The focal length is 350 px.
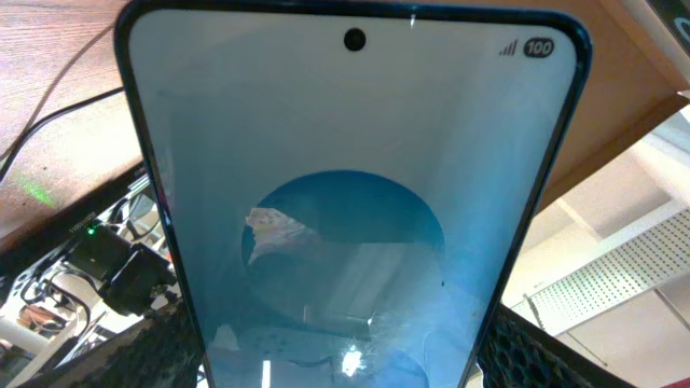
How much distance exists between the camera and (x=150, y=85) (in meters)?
0.063

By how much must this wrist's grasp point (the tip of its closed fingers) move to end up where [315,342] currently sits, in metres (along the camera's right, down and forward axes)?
(-0.008, 0.008, 0.003)

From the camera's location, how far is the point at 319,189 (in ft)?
0.244

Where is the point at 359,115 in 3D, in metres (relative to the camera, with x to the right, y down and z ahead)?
(0.003, -0.015, 0.066)

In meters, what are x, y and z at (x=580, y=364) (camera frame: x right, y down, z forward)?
(0.044, 0.032, 0.065)

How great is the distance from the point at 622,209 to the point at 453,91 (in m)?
3.330

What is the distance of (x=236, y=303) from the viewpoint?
3.53 inches

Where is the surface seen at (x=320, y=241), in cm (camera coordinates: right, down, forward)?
(-0.6, 1.1, 8.1)

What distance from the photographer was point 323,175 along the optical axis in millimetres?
73

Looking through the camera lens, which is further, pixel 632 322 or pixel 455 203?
pixel 632 322

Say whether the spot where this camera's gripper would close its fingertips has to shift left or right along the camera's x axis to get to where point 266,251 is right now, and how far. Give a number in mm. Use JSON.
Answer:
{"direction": "left", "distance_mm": 18}

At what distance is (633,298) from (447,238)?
3344 mm

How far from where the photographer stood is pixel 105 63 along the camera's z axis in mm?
304

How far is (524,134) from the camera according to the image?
0.068 metres

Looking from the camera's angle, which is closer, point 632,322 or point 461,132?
point 461,132

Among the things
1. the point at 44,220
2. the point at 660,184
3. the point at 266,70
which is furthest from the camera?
the point at 660,184

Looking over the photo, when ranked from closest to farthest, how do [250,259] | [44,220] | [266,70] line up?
1. [266,70]
2. [250,259]
3. [44,220]

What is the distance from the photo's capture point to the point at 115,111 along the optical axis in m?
0.383

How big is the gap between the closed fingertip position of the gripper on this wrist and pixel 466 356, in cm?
3.8

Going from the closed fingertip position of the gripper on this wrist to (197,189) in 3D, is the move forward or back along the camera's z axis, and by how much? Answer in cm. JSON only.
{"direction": "back", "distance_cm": 2.1}

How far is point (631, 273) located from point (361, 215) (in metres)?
3.346

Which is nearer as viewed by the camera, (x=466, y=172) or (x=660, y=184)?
(x=466, y=172)

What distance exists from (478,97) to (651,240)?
3380 mm

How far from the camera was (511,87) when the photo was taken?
0.063 metres

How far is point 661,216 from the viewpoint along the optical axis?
2579mm

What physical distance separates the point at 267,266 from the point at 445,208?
0.044 metres
